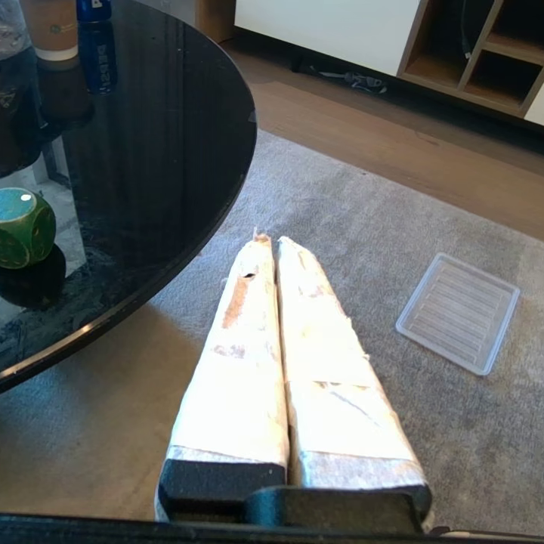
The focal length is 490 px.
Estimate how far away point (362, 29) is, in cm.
149.2
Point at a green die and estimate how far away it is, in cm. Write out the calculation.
Position in the image: (12, 220)
Endpoints: (13, 187), (13, 268)
Size in the image = 268 - 187 = 81 px
Physical size ≈ 6.7 cm
Depth = focal length * physical size / size in the image = 490 * 6.7 / 81 = 40.5 cm
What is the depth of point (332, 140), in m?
1.44
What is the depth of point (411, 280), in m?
1.06
